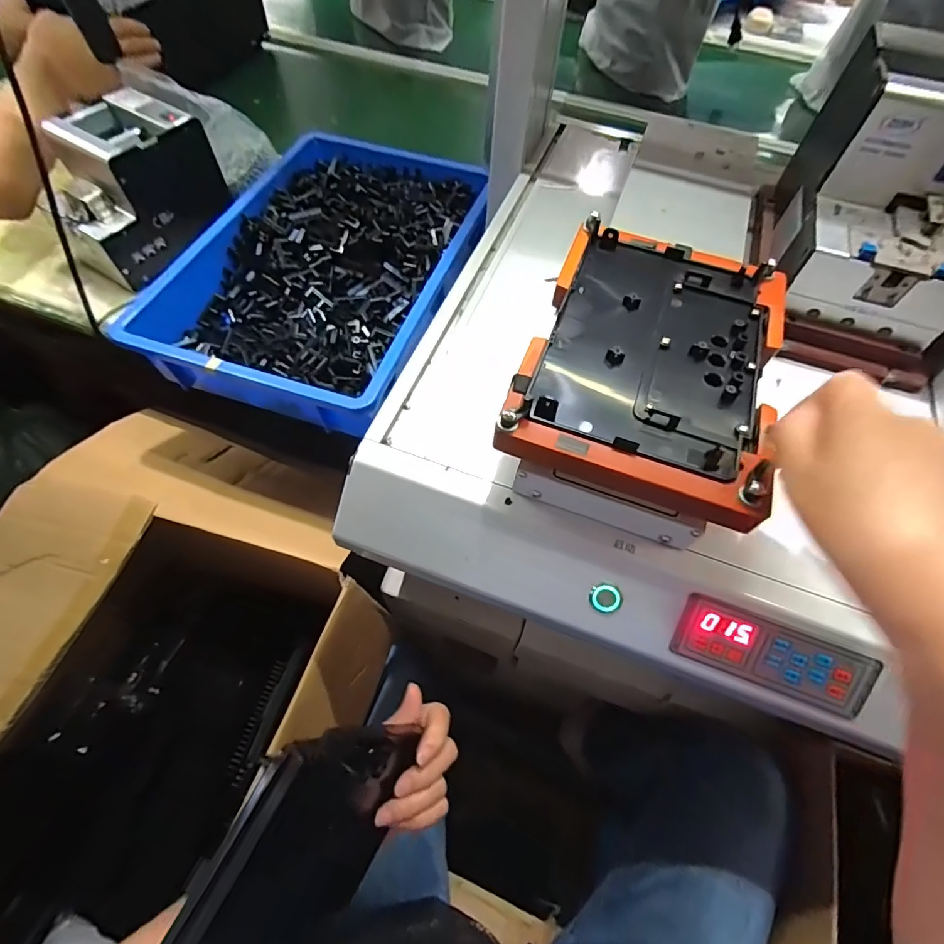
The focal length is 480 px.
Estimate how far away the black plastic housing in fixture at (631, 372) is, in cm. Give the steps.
Opposite edges: (539, 364), (755, 434)
True size ≈ 15.3 cm
Size in the image = √((755 - 539)² + (434 - 364)²) = 227 px
Depth = focal length · true size / size in the image = 480 · 15.3 / 227 = 32.4 cm
